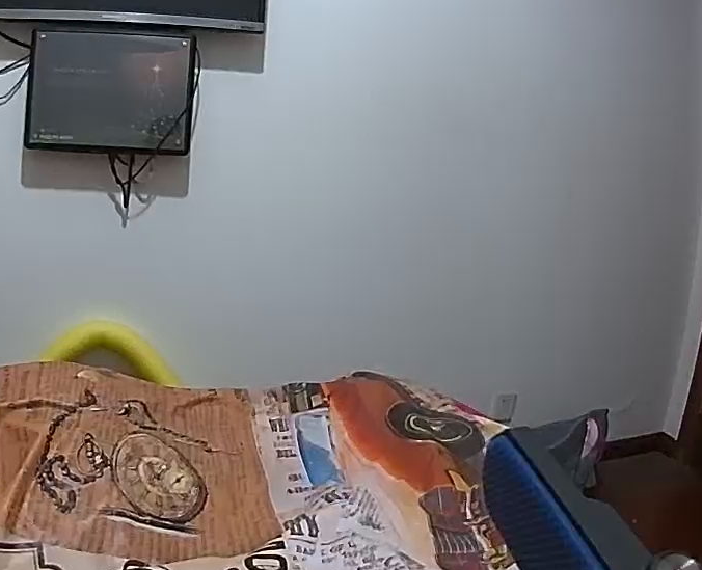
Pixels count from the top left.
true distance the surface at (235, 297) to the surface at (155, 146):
0.44 meters
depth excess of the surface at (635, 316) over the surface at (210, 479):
1.33 meters
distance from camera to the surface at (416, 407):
1.00 meters
